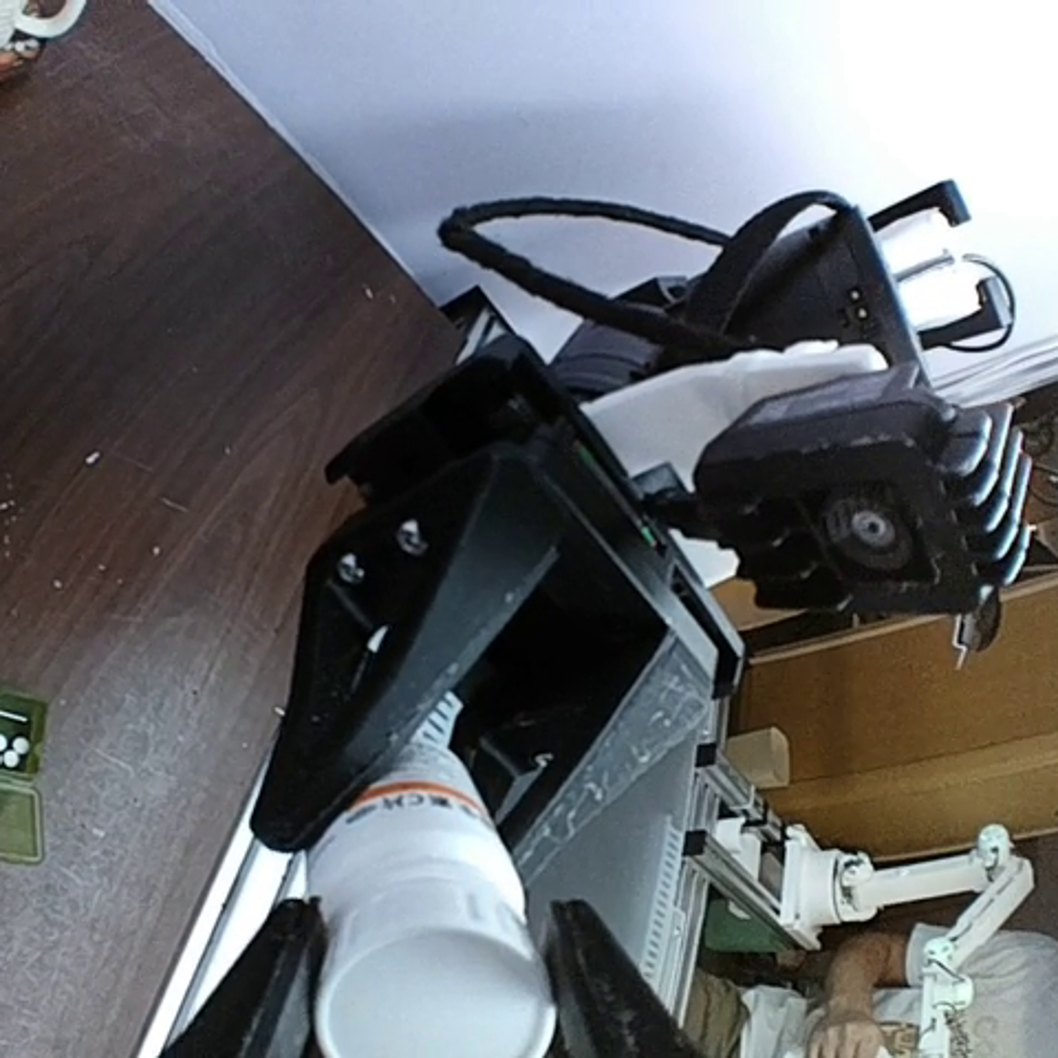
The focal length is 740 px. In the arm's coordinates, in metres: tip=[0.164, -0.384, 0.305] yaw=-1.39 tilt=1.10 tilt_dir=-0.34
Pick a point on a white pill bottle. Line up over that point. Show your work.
White pill bottle: pixel (435, 970)
Where the gripper would land: (435, 935)
Gap right in the image ≈ -0.009 m
Gap up in the image ≈ -0.003 m
Image right, in the arm's axes = (cos(yaw), sin(yaw)) = (cos(-1.39), sin(-1.39)) = (0.180, -0.984)
Image up, in the arm's axes = (-sin(yaw), cos(yaw)) = (0.984, 0.180)
Move = gap right * image right + gap up * image up = -0.009 * (0.180, -0.984) + (-0.003) * (0.984, 0.180) = (-0.005, 0.008) m
Target = tip + move = (0.164, -0.384) + (-0.005, 0.008) = (0.159, -0.376) m
Length of the move = sqrt((-0.005)^2 + 0.008^2) = 0.009 m
Lined up before moving (within 0.02 m)? 0.009 < 0.02, so yes
